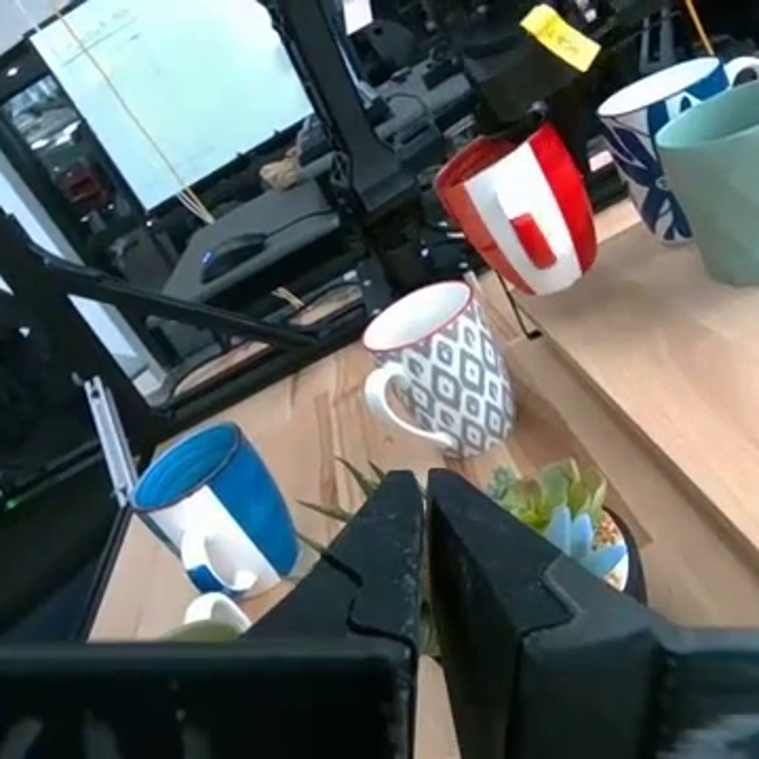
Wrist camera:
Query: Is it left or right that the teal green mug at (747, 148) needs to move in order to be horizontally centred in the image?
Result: left
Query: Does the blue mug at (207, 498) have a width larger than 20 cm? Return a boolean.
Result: false
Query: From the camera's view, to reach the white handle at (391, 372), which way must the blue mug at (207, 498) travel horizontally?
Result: right
